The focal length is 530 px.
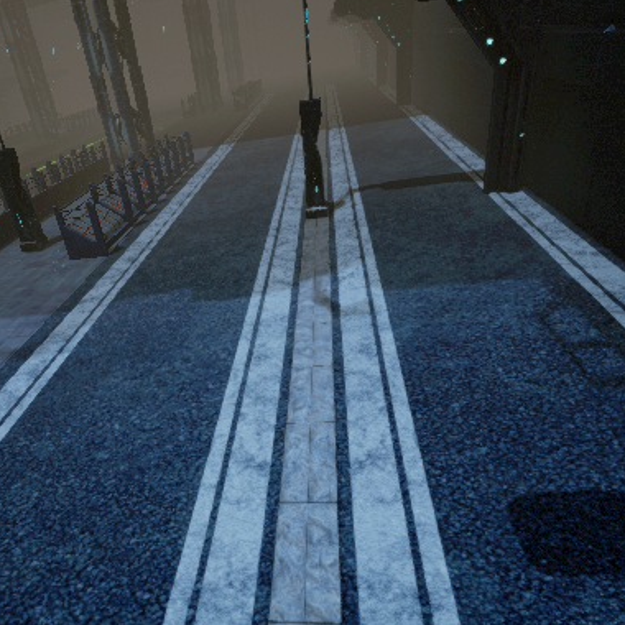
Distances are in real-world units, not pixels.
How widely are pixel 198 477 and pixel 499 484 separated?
2.91 meters

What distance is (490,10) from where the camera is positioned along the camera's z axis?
11948mm

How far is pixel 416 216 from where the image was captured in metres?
12.6

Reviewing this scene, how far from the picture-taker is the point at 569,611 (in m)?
3.79

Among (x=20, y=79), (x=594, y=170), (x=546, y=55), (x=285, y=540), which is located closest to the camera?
(x=285, y=540)

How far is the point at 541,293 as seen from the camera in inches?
336

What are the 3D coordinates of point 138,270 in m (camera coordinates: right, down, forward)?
(-3.83, -0.88, 11.35)

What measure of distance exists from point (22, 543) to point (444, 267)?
788 cm

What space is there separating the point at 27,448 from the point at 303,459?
11.2 feet

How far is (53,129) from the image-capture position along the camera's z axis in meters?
41.7

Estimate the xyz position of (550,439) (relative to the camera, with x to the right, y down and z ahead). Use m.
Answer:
(2.31, 1.31, 5.50)

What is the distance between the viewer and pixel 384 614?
12.4 ft

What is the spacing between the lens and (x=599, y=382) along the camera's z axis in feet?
20.8

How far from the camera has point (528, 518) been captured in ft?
15.0

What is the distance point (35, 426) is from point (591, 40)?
10464 millimetres

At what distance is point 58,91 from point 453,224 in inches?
2974

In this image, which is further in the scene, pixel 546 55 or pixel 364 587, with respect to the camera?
pixel 546 55

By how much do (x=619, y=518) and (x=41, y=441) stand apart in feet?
19.7

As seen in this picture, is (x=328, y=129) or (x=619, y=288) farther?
(x=328, y=129)

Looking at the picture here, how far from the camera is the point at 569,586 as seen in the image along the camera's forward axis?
397 cm

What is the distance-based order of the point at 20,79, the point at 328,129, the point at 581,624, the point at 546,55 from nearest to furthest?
the point at 581,624, the point at 546,55, the point at 328,129, the point at 20,79

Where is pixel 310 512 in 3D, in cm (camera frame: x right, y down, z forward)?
(-3, 186, 470)

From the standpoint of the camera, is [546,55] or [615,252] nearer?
[615,252]
